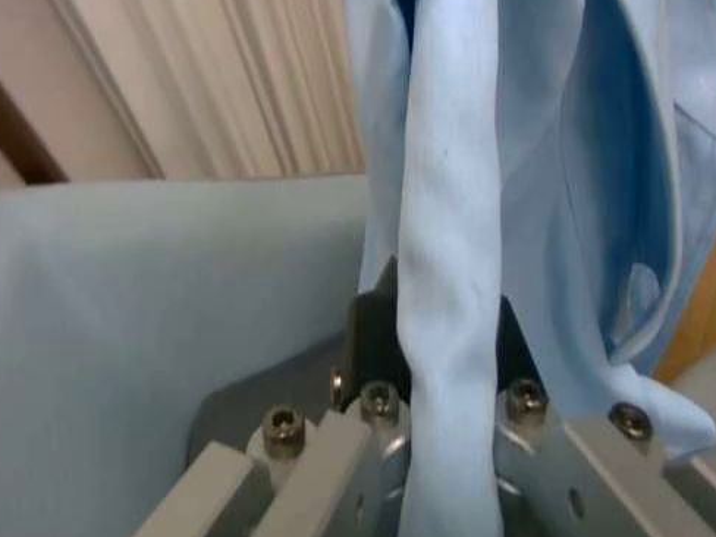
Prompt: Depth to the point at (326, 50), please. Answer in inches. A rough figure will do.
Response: 44 inches

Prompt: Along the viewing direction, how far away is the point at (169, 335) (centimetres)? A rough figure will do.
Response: 72 centimetres

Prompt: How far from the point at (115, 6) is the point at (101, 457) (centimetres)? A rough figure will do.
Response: 69 centimetres

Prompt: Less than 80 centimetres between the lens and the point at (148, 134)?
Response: No

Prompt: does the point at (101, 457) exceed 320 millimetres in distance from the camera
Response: Yes

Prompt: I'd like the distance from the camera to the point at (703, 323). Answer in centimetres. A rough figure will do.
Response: 109 centimetres

